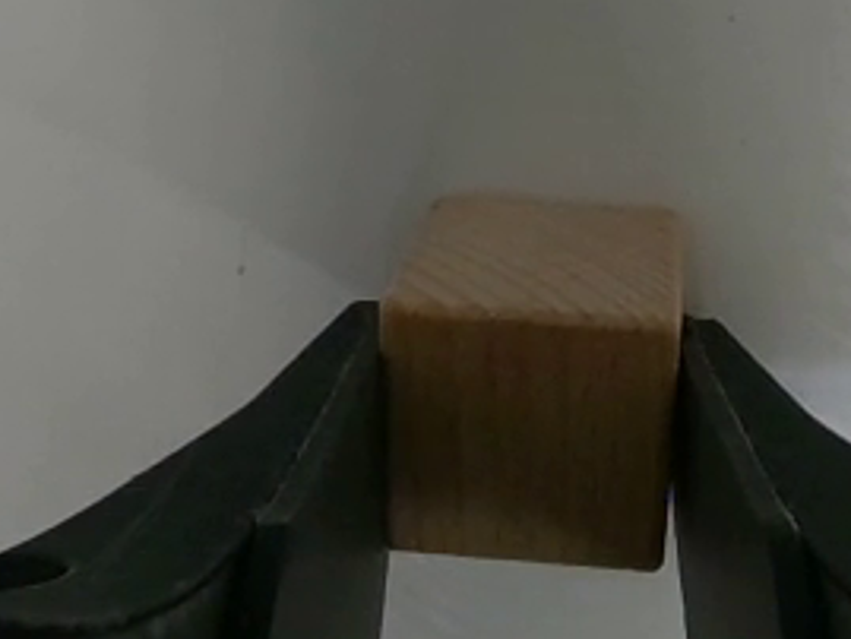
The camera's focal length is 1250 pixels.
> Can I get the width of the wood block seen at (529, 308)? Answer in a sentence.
The physical width of the wood block seen at (529, 308) comes out to 29 millimeters.
